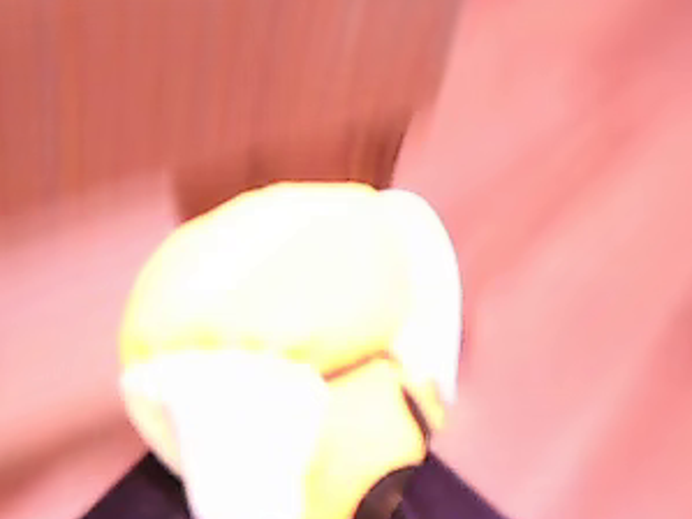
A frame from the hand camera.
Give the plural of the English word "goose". Geese
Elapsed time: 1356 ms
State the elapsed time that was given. The elapsed time given was 1356 ms.
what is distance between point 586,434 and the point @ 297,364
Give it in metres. Estimated: 0.261 meters.
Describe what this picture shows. A blurry, overexposed close-up shows a rounded, glowing yellow-and-white object with dark parts at the bottom edge, against a pinkish-red background.
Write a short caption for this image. Overexposed yellow-white object against pinkish red
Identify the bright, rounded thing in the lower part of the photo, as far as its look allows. It is a rounded yellow and white object, too overexposed to identify for certain.
